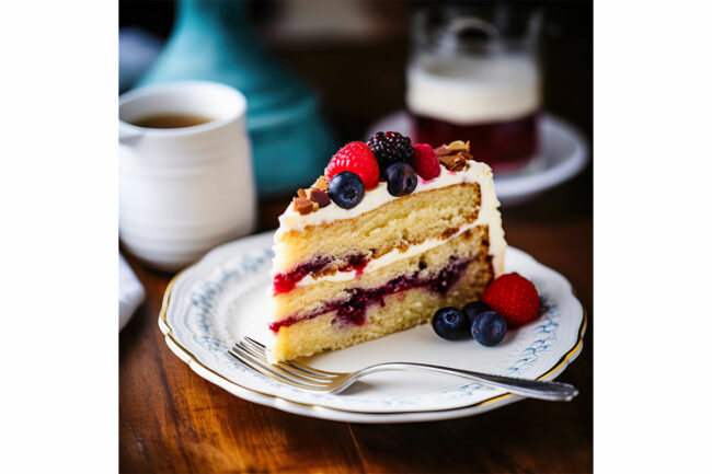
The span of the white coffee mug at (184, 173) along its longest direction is 4.1 inches.
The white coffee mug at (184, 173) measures 2.9 inches across.
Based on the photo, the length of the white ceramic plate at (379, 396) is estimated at 7.9 inches.
